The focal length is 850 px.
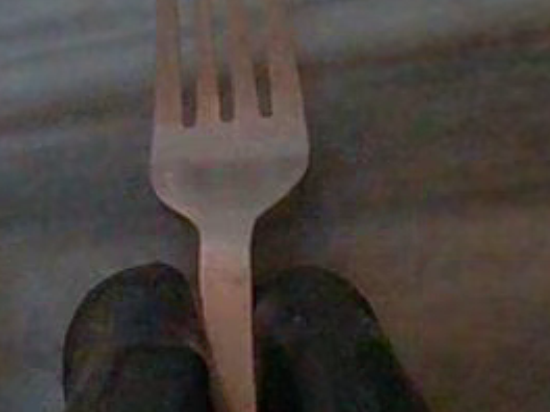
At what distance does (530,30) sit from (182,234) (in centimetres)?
6.4

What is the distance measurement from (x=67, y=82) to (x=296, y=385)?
3.75 inches

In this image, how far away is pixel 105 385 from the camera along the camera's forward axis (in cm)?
7.0

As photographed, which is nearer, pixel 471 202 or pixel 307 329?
pixel 307 329

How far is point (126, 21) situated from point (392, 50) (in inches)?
2.08

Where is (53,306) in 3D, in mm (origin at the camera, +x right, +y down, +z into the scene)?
(-31, 14, 115)

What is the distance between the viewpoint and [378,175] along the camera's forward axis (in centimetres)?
12.3

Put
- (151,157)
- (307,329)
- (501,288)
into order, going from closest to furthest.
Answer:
1. (307,329)
2. (501,288)
3. (151,157)

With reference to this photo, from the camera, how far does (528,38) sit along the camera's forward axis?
0.456ft

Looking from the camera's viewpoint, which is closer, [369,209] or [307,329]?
[307,329]

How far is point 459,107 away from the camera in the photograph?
0.429 ft

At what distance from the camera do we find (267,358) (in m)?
0.084

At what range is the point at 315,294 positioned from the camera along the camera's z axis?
88 millimetres

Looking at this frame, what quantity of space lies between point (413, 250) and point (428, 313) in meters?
0.010

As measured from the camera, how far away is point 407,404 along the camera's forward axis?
0.233ft

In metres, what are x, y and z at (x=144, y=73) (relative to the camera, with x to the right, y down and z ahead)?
(-0.023, -0.023, 0.148)

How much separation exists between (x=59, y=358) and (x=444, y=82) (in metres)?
0.072

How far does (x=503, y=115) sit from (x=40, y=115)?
3.02 inches

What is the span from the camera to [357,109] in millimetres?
133

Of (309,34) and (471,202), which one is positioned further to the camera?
(309,34)

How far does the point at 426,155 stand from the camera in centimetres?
12.5

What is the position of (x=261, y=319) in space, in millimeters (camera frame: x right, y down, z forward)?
(-2, 12, 90)

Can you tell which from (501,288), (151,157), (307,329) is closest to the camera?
(307,329)
